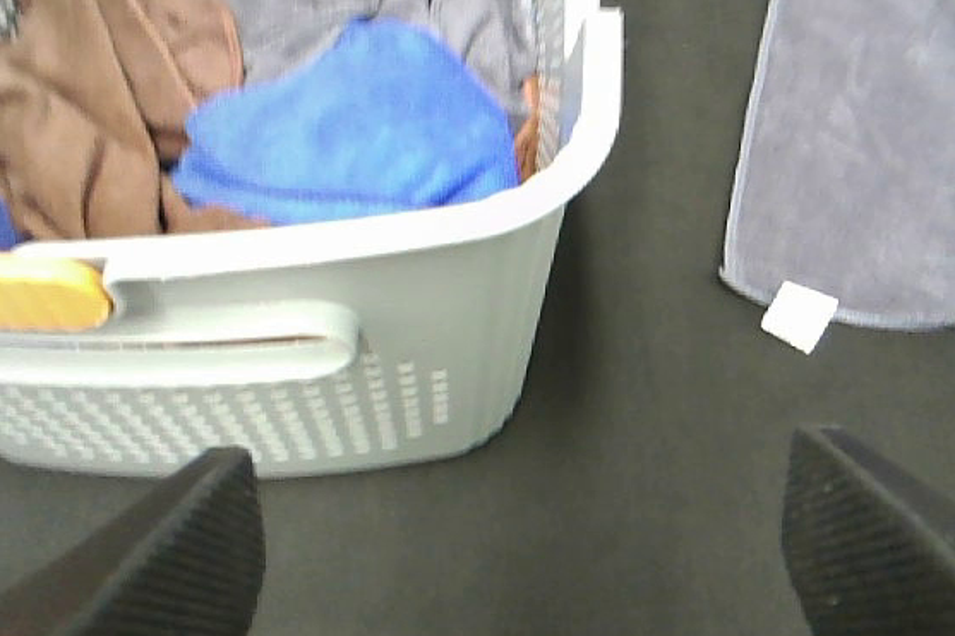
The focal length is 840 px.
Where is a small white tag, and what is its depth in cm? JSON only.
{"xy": [798, 316], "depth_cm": 40.8}
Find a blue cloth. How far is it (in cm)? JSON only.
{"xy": [383, 127], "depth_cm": 37.2}
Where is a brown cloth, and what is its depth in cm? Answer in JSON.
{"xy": [81, 102], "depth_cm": 36.8}
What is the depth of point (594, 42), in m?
0.23
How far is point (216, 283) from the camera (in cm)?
20.1
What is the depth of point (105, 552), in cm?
8.8
